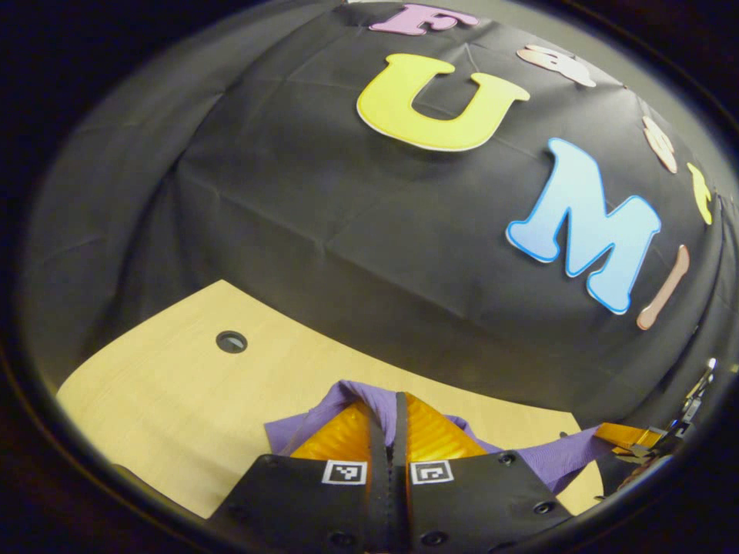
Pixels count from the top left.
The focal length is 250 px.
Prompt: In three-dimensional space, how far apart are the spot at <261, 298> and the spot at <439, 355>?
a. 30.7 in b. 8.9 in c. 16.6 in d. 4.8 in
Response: c

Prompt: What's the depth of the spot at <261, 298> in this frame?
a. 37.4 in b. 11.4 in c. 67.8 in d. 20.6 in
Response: d

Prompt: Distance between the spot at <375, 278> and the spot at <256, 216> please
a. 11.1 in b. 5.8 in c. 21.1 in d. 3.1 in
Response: a

